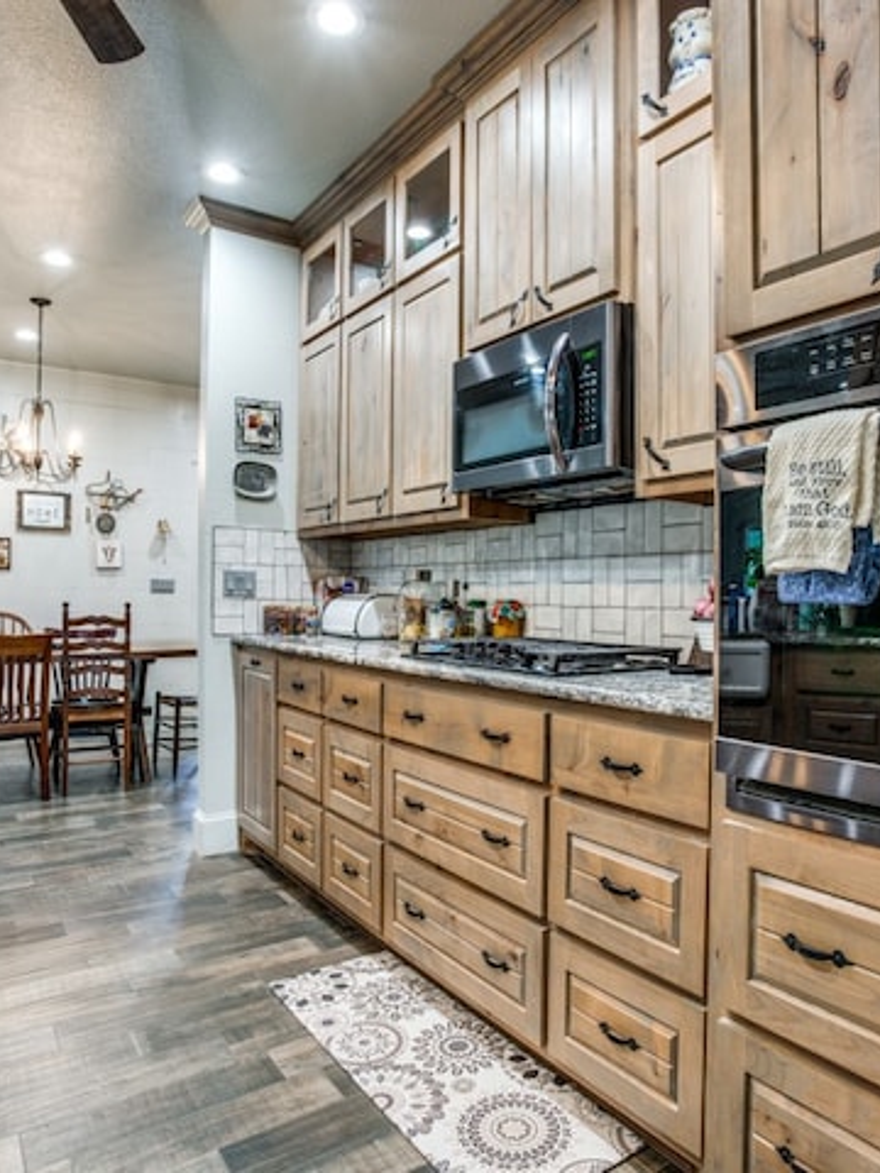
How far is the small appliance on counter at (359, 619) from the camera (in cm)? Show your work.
Edge pixels: (320, 616), (398, 617)
True size: about 30.7 cm
Size in pixels = sqrt((398 - 320)^2 + (617 - 616)^2) = 78 px
Focal length: about 800 px
Depth = focal length * true size / size in pixels = 800 * 30.7 / 78 = 314.9 cm
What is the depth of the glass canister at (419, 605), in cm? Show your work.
Edge pixels: (418, 569), (417, 642)
True size: about 27.9 cm
Size in pixels = sqrt((418 - 417)^2 + (642 - 569)^2) = 73 px
Depth = focal length * true size / size in pixels = 800 * 27.9 / 73 = 305.8 cm
